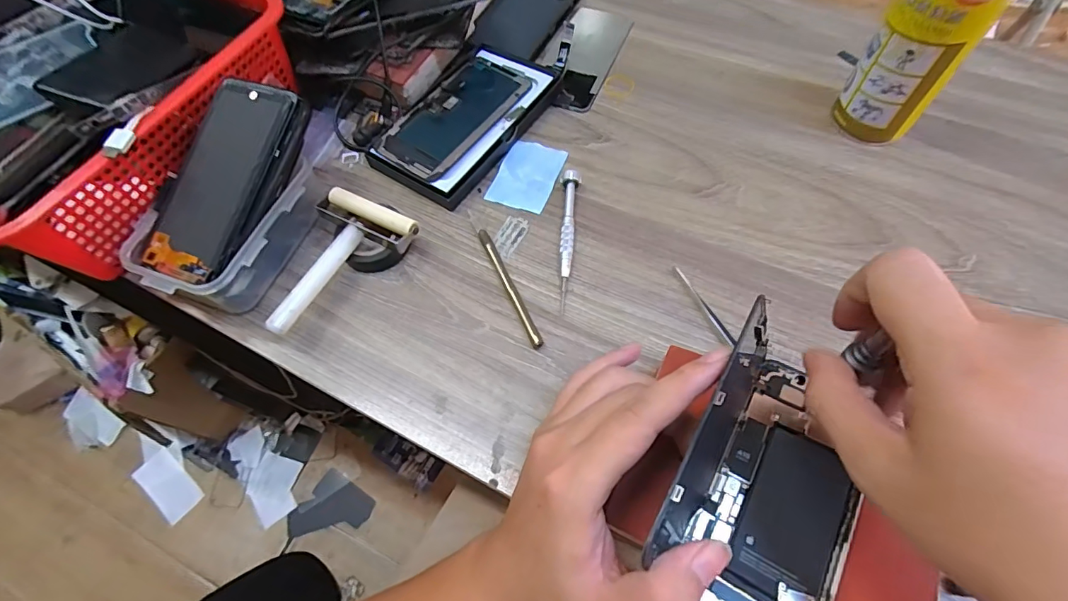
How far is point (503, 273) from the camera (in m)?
0.373
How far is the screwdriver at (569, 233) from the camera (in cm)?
38.5
